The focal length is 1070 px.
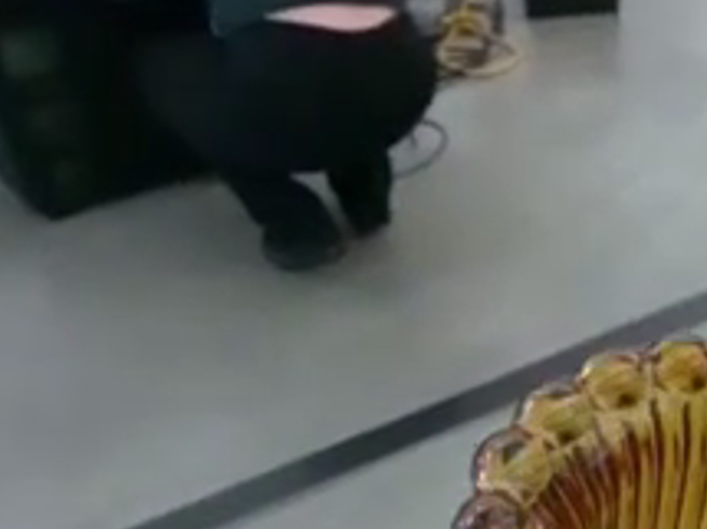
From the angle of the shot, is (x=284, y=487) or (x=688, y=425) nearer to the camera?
(x=688, y=425)

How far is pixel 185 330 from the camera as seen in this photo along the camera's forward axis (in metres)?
2.04

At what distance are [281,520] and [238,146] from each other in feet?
2.31

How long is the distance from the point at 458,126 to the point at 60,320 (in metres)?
0.99

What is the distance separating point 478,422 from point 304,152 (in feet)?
1.91

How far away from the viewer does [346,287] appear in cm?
207.5

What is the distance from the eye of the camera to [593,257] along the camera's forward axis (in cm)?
202.1

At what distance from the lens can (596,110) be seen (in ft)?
8.33

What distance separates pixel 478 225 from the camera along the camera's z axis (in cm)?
218.9

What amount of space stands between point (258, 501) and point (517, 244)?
2.546ft

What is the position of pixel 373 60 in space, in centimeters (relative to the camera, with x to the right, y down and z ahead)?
(4.2, -33.4, 184.8)

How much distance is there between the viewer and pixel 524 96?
2.66 m

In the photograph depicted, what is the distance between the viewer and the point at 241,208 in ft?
7.83

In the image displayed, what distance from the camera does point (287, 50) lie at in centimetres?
183.0

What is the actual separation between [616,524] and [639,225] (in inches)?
82.16

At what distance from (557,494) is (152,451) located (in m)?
1.74

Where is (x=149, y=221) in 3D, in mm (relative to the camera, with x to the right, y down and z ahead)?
(-407, -81, 2390)

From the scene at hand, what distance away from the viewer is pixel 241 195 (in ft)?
7.05

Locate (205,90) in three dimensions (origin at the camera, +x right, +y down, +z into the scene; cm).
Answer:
(-23.8, -29.1, 196.4)
